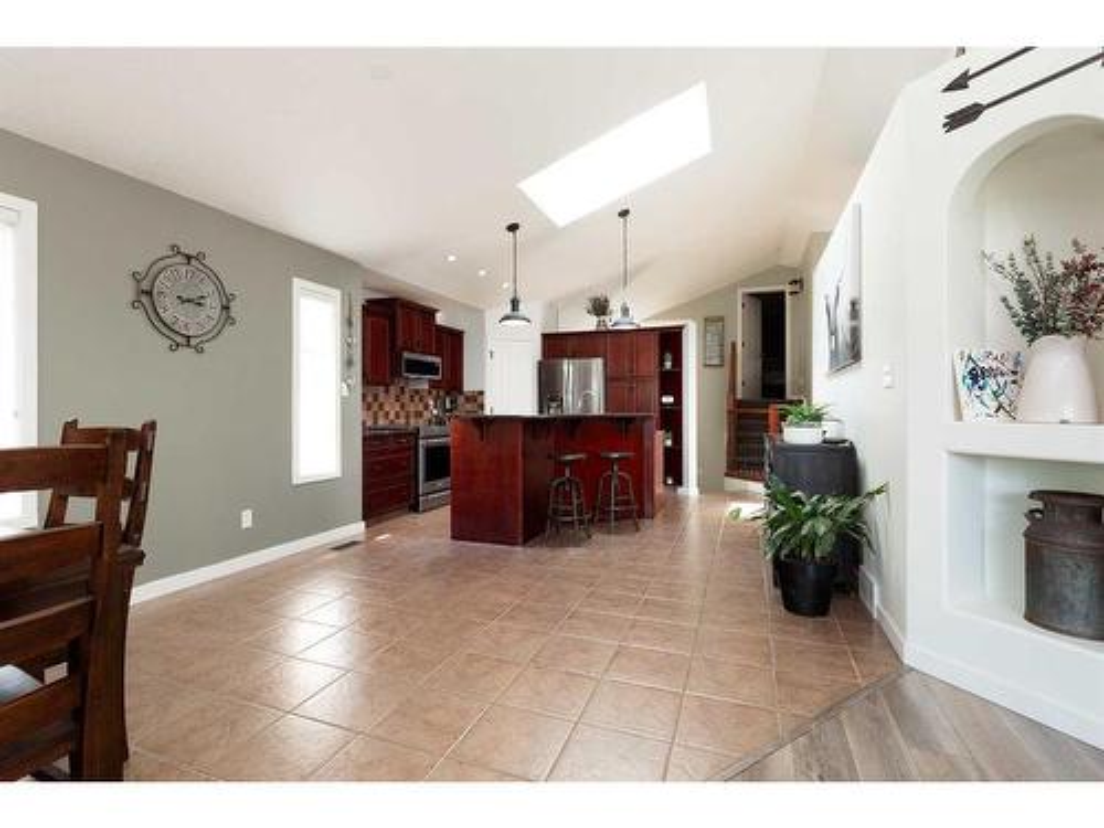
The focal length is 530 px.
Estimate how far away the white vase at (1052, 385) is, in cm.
185.9
